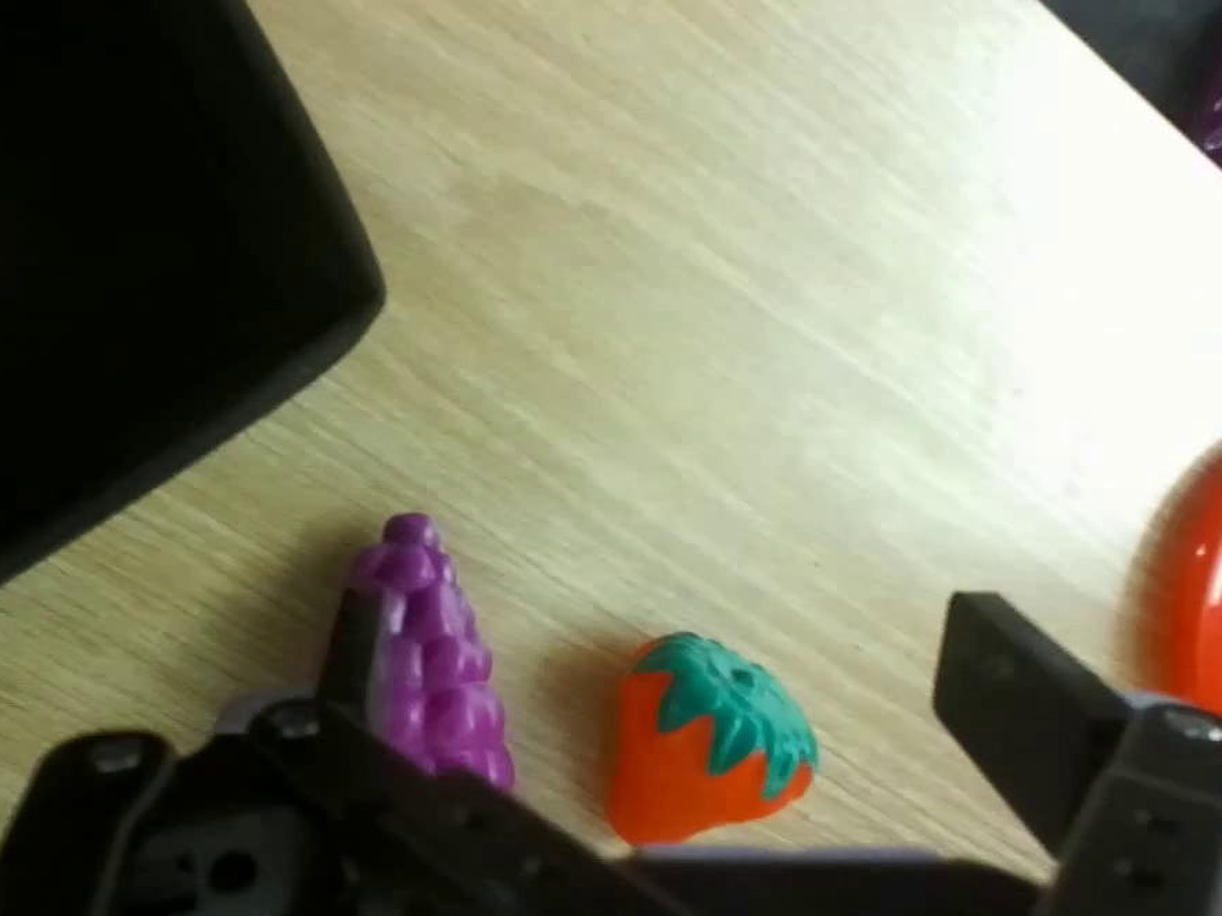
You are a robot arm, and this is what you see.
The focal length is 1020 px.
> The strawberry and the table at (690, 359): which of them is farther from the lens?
The table.
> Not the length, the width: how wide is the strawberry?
4.2 cm.
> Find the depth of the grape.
19.7 cm.
